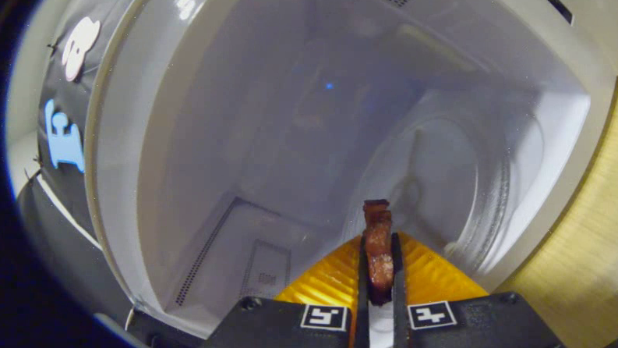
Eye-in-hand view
The estimated depth of the spot at [313, 153] from the camera is 14.5 inches.
The spot at [330, 168] lies at a distance from the spot at [354, 110] of about 4.1 inches.
In camera coordinates, the spot at [447, 272] has a depth of 3.5 inches.
Measured from the camera, the spot at [330, 168] is 14.7 inches away.
The actual distance between the spot at [234, 247] and the spot at [252, 265] is close to 1.4 inches.
The z-distance from the camera to the spot at [252, 265] is 11.2 inches.
